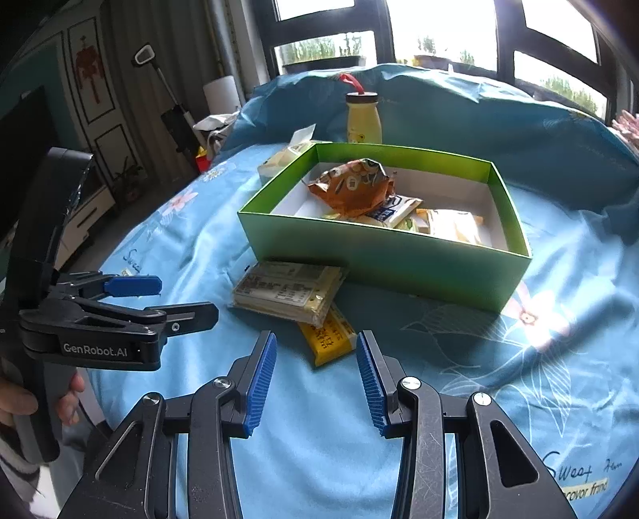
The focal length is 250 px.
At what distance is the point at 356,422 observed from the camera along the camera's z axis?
149 mm

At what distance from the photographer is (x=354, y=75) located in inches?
17.78

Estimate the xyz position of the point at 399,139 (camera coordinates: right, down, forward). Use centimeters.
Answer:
(18.0, -29.0, 45.7)

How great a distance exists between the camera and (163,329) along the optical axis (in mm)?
105

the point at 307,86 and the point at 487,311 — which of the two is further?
the point at 307,86

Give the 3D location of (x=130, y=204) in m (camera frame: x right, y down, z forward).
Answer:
(-1.724, -0.638, 1.741)

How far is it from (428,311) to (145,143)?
2.580 meters

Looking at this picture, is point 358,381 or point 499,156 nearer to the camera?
point 358,381

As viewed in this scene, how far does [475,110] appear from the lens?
0.342 metres

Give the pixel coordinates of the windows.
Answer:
[438,36]

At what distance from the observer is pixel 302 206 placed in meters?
0.350

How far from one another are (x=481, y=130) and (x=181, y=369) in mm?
616

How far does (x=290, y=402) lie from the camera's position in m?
0.166

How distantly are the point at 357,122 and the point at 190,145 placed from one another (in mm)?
1152

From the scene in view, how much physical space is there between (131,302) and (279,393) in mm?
245

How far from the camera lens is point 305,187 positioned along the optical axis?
350mm

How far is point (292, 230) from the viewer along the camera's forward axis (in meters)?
0.219

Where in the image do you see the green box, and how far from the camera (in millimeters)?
[383, 256], 199 millimeters
